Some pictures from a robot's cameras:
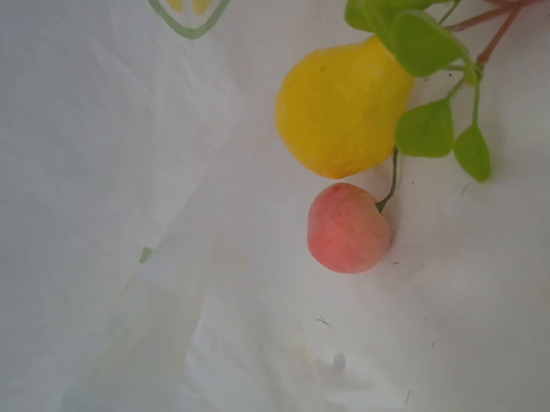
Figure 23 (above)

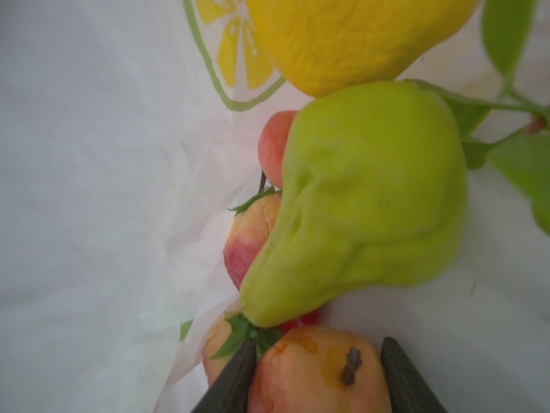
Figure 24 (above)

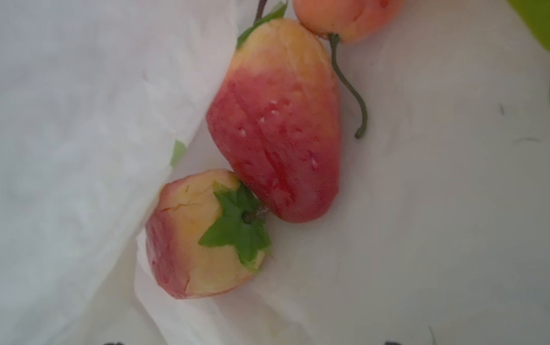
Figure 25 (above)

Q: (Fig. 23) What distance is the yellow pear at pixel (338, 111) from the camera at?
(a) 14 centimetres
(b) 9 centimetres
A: (a)
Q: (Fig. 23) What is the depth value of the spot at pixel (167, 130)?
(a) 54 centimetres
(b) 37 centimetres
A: (b)
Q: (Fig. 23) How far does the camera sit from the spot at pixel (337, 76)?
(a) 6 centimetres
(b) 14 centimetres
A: (b)
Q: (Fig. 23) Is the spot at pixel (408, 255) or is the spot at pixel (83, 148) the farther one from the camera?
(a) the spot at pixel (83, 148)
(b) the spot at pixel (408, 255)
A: (a)
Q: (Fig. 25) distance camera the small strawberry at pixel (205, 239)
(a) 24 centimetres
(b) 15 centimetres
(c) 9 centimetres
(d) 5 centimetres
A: (b)
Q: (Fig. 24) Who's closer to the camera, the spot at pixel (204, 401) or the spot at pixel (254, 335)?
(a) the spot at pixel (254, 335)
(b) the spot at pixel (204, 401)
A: (b)
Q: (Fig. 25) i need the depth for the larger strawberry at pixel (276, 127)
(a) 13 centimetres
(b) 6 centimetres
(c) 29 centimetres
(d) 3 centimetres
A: (a)
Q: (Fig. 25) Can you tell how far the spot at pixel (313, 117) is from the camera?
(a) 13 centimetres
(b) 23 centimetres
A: (a)
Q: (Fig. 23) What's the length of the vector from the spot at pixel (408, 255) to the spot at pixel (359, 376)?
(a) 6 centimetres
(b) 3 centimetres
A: (a)
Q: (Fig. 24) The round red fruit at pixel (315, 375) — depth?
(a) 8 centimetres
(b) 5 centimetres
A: (a)
